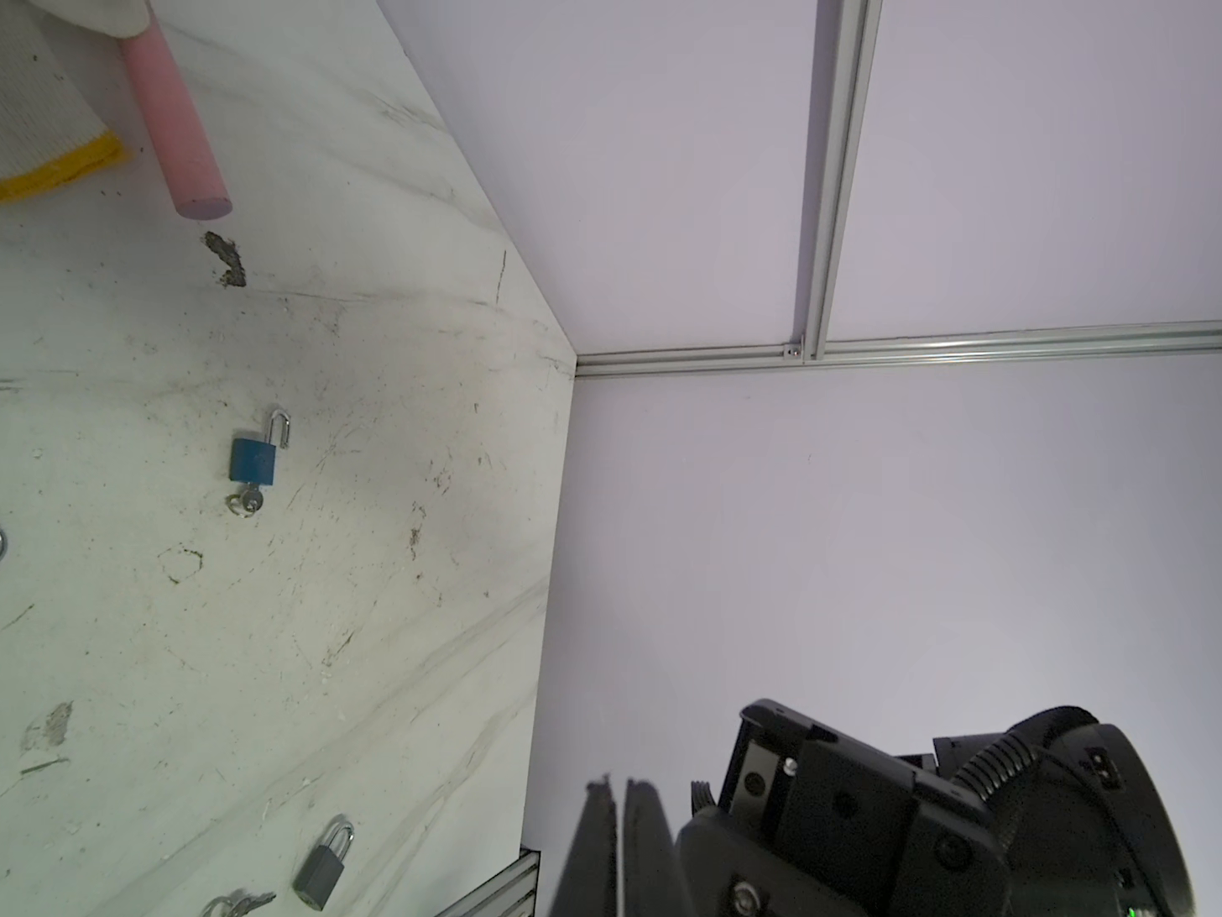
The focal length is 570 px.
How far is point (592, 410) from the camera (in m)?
1.00
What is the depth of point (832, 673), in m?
0.79
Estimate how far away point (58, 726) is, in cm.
26.2
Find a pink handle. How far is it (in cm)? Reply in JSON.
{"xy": [179, 138], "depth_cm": 28.4}
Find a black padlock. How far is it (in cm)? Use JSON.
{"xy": [324, 866], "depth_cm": 41.0}
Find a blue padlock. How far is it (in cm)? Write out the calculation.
Location: (251, 470)
Endpoints: (233, 512), (273, 409)
Span in pixels = sqrt((273 - 233)**2 + (512 - 409)**2) = 110 px
Actual span ~ 6.7 cm
Distance from the camera = focal length * actual span / span in pixels = 570 * 6.7 / 110 = 34.7 cm
